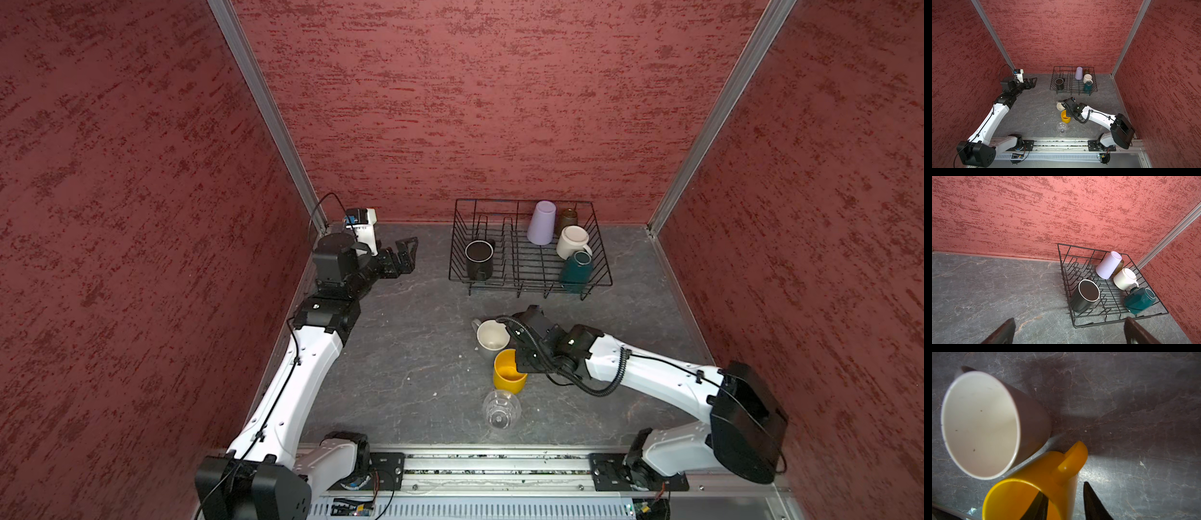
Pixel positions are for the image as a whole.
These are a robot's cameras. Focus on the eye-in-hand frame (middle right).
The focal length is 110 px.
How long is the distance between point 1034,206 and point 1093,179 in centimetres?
22.2

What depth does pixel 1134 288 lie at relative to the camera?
557mm

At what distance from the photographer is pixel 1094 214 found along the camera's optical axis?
18.45 inches

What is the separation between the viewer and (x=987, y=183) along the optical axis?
13.06 inches

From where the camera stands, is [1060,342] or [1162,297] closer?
[1060,342]

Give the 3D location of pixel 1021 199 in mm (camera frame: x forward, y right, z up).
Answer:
(378, -150, 190)

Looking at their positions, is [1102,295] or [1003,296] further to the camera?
[1102,295]

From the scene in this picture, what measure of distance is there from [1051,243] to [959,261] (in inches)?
13.99

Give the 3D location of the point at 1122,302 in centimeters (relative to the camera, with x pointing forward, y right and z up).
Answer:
(55.7, 28.8, -20.4)

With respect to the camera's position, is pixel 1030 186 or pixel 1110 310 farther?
pixel 1110 310

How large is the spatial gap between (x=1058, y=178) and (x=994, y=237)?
0.33m

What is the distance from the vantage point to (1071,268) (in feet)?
1.96

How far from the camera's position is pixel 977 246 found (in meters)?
0.47

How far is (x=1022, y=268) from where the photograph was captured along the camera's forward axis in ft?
1.62

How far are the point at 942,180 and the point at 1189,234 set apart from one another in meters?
1.09

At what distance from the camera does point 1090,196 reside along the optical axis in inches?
16.30

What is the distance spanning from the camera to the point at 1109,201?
0.44 m

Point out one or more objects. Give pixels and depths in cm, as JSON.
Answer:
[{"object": "rack", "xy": [1100, 323], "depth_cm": 43.0}]
